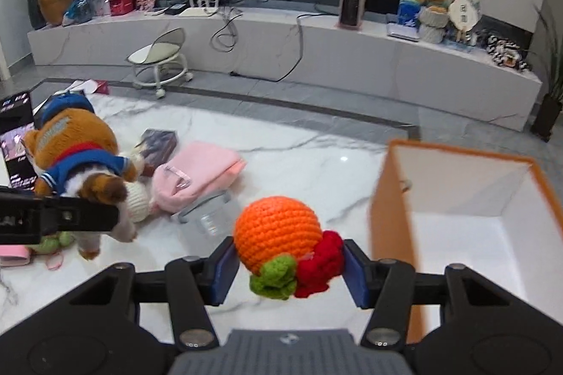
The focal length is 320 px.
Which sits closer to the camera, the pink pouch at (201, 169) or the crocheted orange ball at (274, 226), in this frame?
crocheted orange ball
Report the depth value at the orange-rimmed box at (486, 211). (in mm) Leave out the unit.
399
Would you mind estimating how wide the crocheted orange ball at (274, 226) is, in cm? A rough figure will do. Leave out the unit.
4
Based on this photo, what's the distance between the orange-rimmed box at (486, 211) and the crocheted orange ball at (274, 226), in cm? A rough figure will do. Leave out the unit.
40
